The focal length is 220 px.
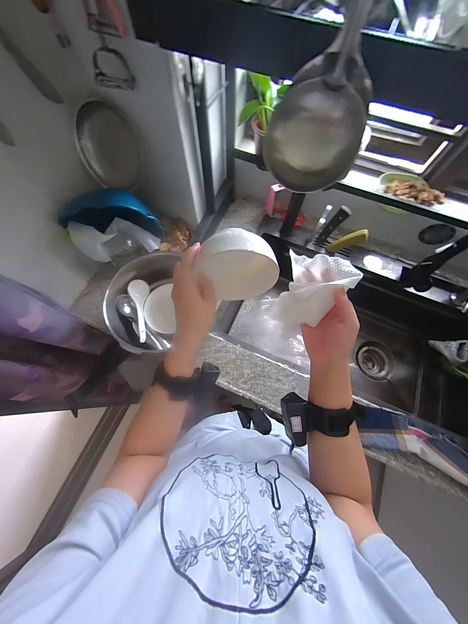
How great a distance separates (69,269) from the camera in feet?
1.861

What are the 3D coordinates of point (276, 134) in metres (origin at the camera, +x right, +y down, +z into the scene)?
(0.044, -0.182, 0.224)

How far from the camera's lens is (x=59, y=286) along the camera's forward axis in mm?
559

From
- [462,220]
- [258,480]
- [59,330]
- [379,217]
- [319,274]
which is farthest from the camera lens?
[379,217]

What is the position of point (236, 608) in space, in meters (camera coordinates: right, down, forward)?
(0.001, 0.200, 0.148)

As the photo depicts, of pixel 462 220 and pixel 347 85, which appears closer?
pixel 347 85

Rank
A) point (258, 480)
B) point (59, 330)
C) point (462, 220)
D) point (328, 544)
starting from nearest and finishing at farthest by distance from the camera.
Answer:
point (328, 544), point (258, 480), point (59, 330), point (462, 220)

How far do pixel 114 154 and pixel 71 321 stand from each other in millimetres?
369

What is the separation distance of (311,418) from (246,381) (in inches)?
9.33

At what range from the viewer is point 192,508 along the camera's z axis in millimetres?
201

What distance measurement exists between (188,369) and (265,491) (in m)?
0.181

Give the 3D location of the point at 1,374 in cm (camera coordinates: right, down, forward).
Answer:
(-41.2, 11.0, 38.8)

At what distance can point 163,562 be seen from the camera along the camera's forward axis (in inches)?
6.52

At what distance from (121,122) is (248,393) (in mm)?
625

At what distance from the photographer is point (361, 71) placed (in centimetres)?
19.5

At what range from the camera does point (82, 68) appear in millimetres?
366

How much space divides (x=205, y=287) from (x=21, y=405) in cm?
54.2

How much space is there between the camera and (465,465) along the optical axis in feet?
1.575

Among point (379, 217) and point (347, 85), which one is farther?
point (379, 217)

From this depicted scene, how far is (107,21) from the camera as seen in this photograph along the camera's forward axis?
29.2 centimetres

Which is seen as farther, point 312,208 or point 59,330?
point 312,208

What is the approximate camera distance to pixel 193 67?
293 mm

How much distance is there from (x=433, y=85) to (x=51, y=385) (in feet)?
3.695
